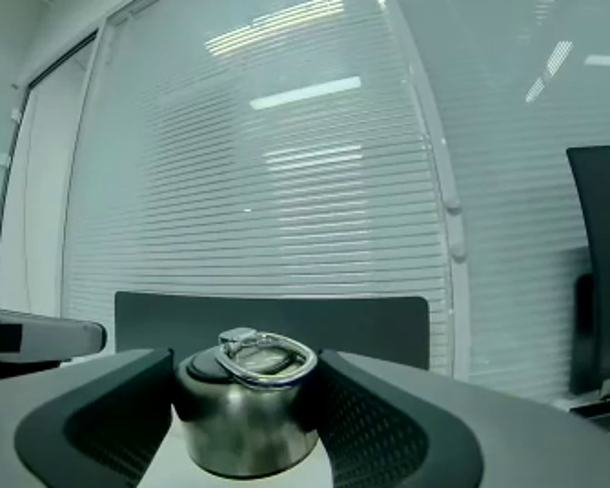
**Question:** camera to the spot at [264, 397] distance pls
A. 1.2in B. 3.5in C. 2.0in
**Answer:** B.

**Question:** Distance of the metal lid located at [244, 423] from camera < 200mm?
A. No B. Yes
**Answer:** B.

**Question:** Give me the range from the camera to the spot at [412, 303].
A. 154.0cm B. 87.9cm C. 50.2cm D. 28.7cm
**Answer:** C.

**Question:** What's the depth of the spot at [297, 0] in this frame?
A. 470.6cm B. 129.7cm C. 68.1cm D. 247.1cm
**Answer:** C.

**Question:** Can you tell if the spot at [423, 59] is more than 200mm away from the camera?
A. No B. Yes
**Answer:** B.

